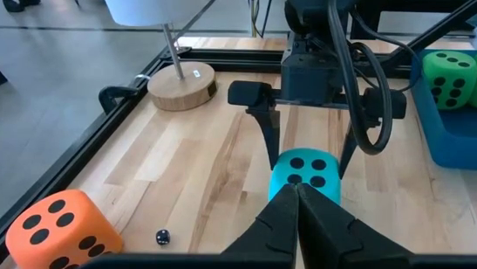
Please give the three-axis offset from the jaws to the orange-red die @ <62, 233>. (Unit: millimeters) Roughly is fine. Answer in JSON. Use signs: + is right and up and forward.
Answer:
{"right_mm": -222, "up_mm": -127, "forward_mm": 138}
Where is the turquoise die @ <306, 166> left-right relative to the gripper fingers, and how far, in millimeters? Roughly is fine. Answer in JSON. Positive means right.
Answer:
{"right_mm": 30}
